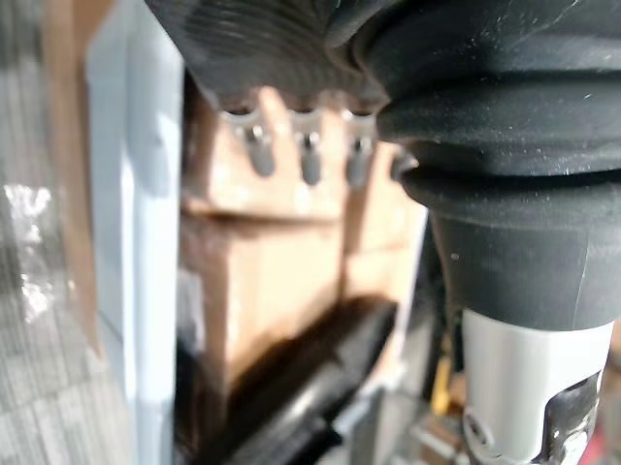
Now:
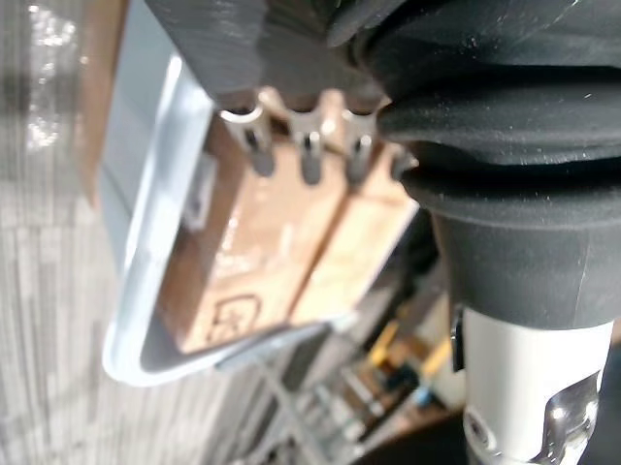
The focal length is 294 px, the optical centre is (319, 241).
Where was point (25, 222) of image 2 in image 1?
[40, 391]
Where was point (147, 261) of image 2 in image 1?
[149, 416]
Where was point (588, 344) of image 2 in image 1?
on the gripper
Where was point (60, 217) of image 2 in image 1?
[74, 375]
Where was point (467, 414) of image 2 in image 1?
on the gripper
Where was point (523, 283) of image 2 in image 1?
on the gripper
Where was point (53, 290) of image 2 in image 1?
[84, 453]
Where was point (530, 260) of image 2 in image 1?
on the gripper
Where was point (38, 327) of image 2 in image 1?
out of view
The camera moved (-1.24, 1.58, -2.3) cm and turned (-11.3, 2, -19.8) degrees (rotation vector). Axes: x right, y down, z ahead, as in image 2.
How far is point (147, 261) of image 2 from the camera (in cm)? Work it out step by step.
In image 1: (149, 416)
Lens distortion: small
Corrected for the turn = (149, 416) rotated by (11.3, -2, 19.8) degrees = (110, 285)
Shift in x = 110 - 147 = -37 px
Pixels from centre = 110 - 319 = -209 px
Depth = (focal length × move right - pixels from centre × move ahead) / shift = (294 × (-1.24) - (-209) × (-2.3)) / (-37) = (-364.56 - 480.7) / (-37) = -845.26 / (-37) = 22.8 cm
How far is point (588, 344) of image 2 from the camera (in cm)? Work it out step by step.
In image 1: it moves with the camera, so can't triangulate
Depth ≈ 8.0 cm
